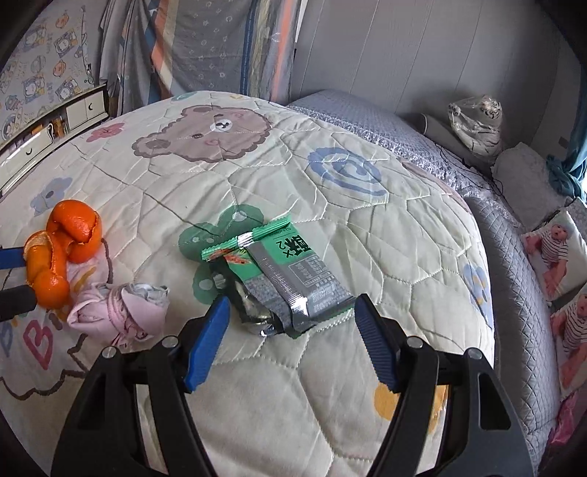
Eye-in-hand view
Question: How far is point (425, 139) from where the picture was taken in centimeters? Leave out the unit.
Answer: 115.2

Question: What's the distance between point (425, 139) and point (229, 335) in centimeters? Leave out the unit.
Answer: 151.2

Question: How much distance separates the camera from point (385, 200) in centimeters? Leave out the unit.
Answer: 25.0

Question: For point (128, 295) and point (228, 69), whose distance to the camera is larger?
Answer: point (228, 69)

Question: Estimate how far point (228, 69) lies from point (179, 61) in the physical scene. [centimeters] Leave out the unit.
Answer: 46.5

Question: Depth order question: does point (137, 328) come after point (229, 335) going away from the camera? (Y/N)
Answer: N

